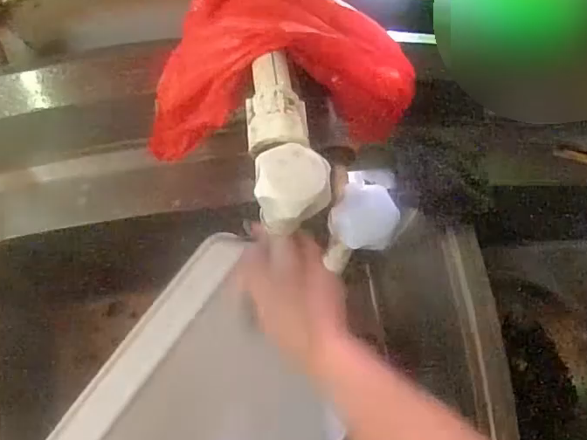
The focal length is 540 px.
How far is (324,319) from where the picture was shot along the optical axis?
0.460m

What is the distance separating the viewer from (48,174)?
0.550 meters

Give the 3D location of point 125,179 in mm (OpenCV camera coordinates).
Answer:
(-184, -48, 581)

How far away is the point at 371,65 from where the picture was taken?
432 millimetres

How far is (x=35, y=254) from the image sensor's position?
2.281ft

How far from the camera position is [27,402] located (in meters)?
0.661

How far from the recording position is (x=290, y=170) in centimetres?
30.1

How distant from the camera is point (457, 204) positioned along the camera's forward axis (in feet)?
2.011

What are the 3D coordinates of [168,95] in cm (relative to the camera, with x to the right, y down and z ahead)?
(-9.5, -10.2, 41.7)

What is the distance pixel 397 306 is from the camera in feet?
2.443

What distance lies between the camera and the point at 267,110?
355 millimetres
